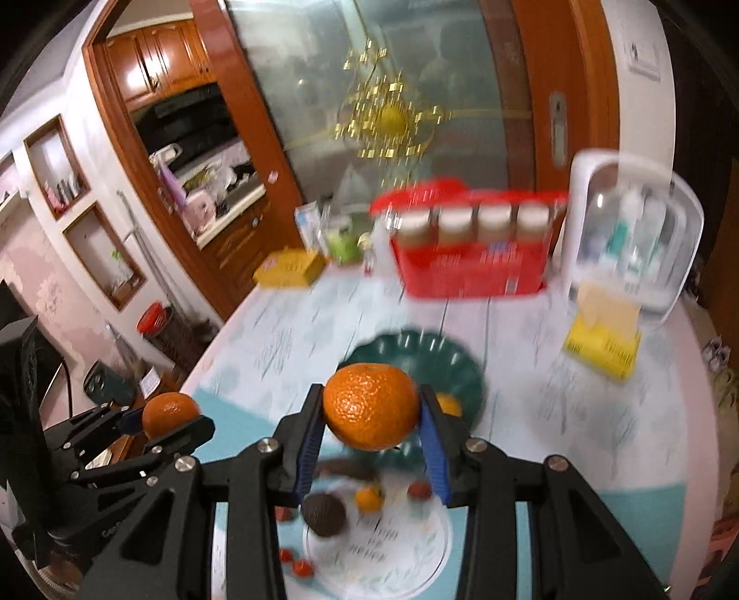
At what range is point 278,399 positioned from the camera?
0.488 meters

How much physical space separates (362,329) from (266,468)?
1.611 feet

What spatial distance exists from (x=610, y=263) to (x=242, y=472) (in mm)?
556

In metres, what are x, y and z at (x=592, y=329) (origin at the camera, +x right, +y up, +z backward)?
(0.345, -0.019, -0.340)

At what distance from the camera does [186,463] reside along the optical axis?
0.062m

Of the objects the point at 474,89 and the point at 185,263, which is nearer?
the point at 474,89

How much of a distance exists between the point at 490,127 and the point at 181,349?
1703 millimetres

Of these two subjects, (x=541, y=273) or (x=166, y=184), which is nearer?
(x=541, y=273)

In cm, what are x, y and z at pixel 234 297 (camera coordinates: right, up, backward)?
(-79.6, 11.6, -151.0)

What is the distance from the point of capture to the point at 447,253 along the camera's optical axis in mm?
451

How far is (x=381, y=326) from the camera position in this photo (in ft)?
1.811

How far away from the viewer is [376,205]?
0.444 meters

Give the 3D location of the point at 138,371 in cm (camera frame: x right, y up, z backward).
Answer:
(-139.5, -32.4, -124.5)

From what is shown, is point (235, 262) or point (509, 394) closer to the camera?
point (509, 394)

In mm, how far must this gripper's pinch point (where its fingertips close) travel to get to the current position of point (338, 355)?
405

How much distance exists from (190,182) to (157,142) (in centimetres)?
42.2

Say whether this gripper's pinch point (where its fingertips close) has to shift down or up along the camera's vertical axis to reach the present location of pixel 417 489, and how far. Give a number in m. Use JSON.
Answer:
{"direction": "down", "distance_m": 0.180}

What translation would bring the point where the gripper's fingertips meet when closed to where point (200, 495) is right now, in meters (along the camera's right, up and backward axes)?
(-0.050, -0.014, 0.071)

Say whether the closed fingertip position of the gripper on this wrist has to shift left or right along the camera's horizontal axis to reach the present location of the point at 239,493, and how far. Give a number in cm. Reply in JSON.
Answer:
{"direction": "left", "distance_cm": 3.4}

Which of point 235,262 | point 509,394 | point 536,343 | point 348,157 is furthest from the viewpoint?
point 235,262

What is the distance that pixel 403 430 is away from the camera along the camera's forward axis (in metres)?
0.098

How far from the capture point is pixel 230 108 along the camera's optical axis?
537 millimetres

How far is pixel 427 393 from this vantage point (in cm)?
10.9

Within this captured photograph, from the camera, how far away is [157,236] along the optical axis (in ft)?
3.705

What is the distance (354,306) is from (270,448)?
0.540m

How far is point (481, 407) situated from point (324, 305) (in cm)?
40.4

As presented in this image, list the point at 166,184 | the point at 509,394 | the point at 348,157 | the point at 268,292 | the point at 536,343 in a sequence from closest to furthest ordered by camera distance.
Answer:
the point at 509,394, the point at 536,343, the point at 348,157, the point at 268,292, the point at 166,184
